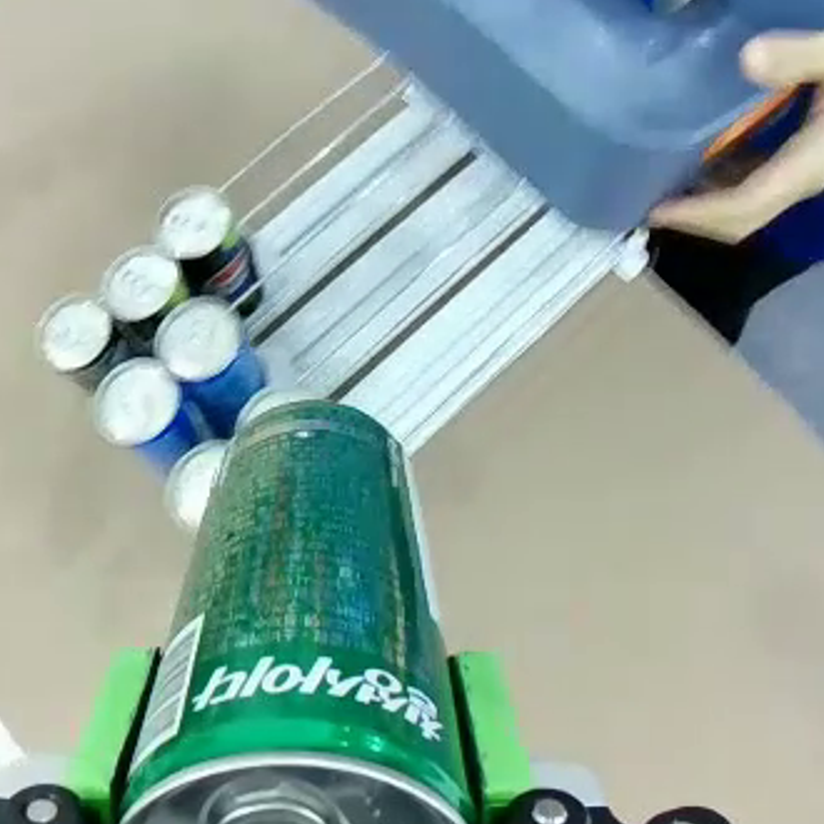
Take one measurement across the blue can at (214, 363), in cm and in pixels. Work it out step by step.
Physical span ≈ 4.6 cm
Edges: (183, 387), (245, 341)
Span in the image = √((245 - 183)² + (387 - 341)²) = 77 px
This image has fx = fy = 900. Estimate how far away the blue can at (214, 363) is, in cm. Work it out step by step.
Depth = focal length × physical span / span in the image = 900 × 4.6 / 77 = 53.8 cm
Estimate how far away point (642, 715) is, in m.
0.561
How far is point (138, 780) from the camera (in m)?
0.105
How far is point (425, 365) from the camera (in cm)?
64.8
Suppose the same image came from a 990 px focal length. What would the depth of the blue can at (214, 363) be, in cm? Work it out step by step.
Depth = focal length × physical span / span in the image = 990 × 4.6 / 77 = 59.1 cm
